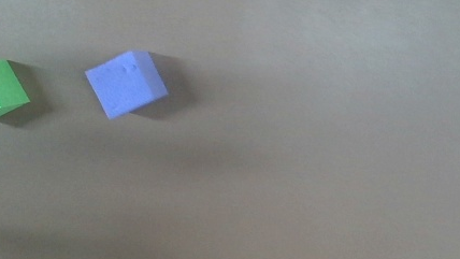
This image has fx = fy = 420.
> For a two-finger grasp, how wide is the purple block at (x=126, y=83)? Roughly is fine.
About 0.08m, judging by the image.
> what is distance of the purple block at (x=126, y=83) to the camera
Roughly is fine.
0.46m or so.
